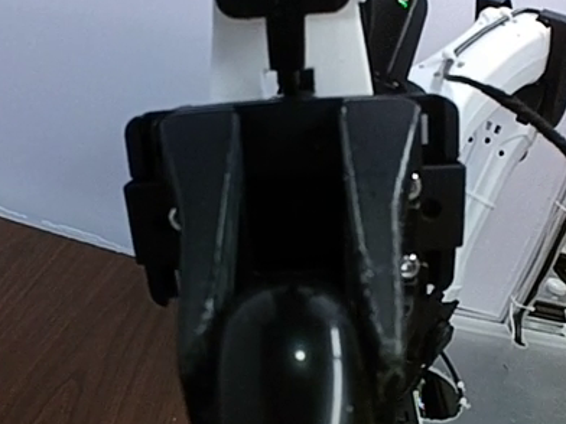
Work out how far pixel [334, 65] is from the camera's viewpoint. 5.6 inches.
What's the distance from my viewpoint to pixel [482, 87]? 11.7 inches.
What's the z-distance of pixel [396, 185] from the camera? 3.7 inches.
For the log: distance between pixel [227, 113] and pixel [396, 185]? 1.9 inches.
